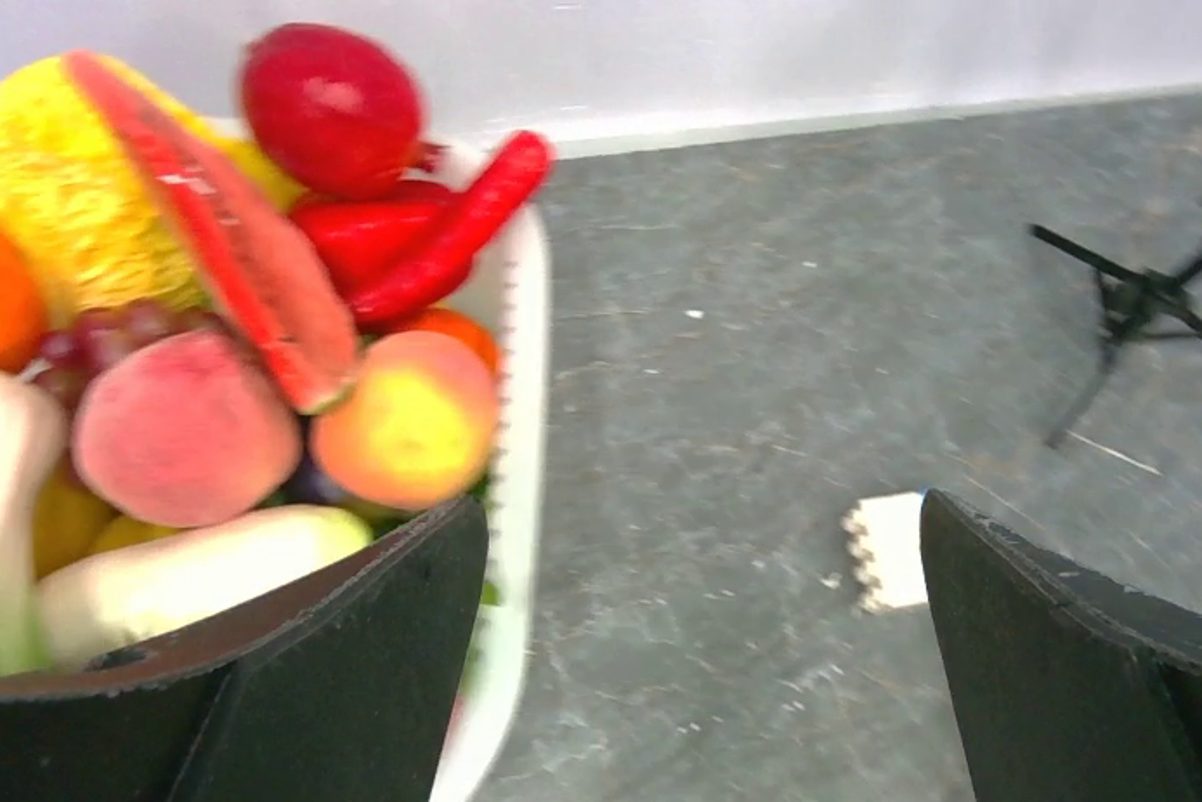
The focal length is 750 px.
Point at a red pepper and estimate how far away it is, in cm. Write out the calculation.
Pixel: (425, 273)
Endpoints: (366, 327), (549, 146)
Span in the image = sqrt((549 - 366)^2 + (327 - 146)^2) = 257 px
Actual span ≈ 11.7 cm
Depth = focal length * actual span / span in the image = 750 * 11.7 / 257 = 34.1 cm
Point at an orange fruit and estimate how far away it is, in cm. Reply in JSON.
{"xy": [2, 294], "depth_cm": 28.9}
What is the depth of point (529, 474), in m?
0.312
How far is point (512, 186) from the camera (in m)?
0.335
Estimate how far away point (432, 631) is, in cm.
11.9
